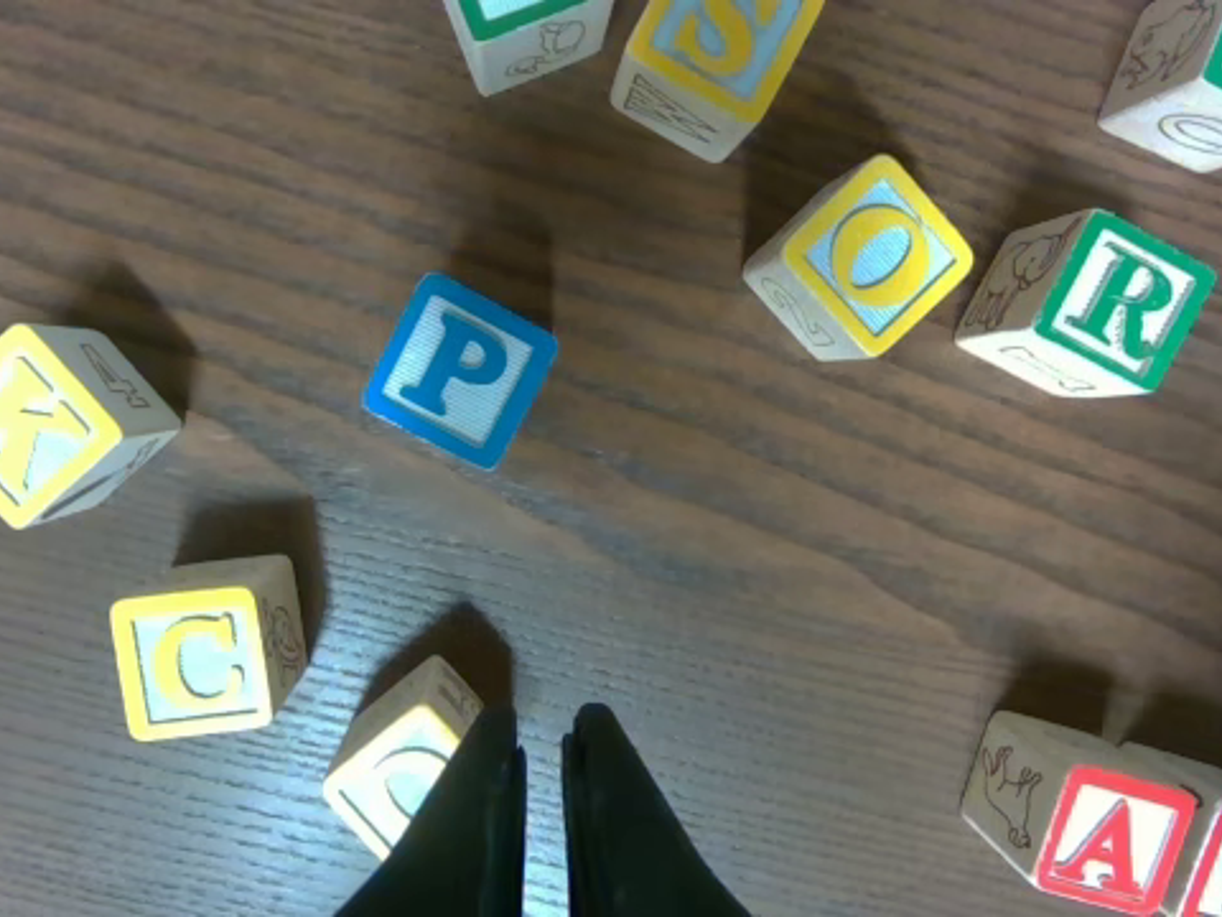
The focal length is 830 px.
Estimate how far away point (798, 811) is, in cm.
20.6
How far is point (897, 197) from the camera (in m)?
0.162
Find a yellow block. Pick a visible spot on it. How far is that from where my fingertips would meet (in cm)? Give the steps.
Where the fingertips would meet: at (529, 752), depth ≈ 9.5 cm
Yellow block: at (400, 760), depth ≈ 17.0 cm
Ahead = object depth - fingertip depth = 17.0 - 9.5 = 7.5 cm
Right of the fingertips ≈ -2.7 cm
Down from the fingertips ≈ 2.8 cm
Total distance = sqrt(ahead^2 + right^2 + down^2) = sqrt(7.5^2 + (-2.7)^2 + 2.8^2) = 8.4 cm
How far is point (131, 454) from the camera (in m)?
0.176
